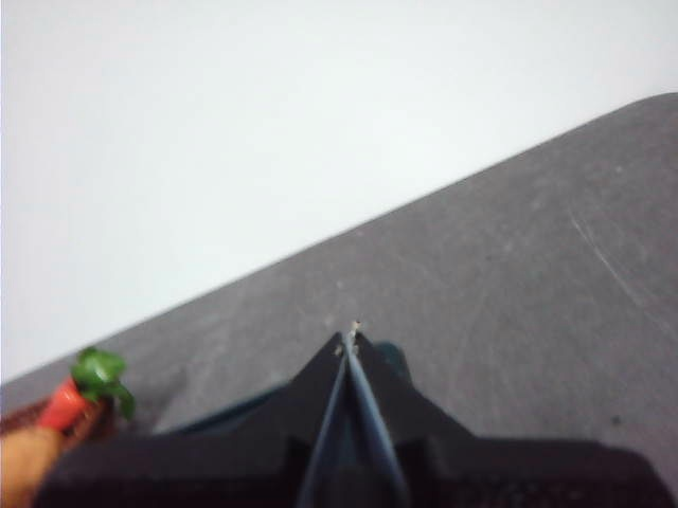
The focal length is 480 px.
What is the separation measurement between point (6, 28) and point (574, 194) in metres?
0.752

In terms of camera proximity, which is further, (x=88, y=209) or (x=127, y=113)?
(x=88, y=209)

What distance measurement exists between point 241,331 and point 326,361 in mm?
527

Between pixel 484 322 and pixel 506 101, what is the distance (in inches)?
16.90

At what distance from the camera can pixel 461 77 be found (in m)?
0.697

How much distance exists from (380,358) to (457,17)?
2.205ft

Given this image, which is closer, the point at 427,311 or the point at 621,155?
the point at 427,311

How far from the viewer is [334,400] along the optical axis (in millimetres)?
99

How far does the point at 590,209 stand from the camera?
1.700 ft

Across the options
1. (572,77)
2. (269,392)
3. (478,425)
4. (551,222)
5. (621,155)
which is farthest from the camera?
(572,77)

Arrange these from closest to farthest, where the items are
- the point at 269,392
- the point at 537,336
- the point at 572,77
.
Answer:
the point at 537,336 < the point at 269,392 < the point at 572,77

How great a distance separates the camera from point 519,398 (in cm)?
33.2

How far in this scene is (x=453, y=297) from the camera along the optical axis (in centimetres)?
47.6

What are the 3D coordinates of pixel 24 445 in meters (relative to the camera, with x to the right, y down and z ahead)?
(-0.287, 0.172, 0.424)

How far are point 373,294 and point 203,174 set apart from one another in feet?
1.114

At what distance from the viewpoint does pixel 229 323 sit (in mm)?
654

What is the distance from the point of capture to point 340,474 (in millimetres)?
96

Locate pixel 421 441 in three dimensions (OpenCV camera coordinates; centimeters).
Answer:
(1.0, 2.5, 6.2)

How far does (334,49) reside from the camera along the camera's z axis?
2.181 feet

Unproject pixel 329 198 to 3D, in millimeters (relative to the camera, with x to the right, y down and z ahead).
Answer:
(-28, -85, 750)

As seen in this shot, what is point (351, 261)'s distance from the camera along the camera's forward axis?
665mm

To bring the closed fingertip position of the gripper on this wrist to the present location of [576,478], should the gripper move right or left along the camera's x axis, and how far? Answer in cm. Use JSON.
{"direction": "right", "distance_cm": 2.5}

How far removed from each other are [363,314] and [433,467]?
1.535 ft

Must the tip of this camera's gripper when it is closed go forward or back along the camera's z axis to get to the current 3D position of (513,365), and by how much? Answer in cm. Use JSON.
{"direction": "forward", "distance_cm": 23.8}

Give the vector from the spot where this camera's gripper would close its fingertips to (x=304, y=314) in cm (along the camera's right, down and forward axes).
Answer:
(-5.3, 4.6, 45.7)

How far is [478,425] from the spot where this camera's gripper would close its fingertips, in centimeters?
23.8

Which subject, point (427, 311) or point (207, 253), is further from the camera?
point (207, 253)
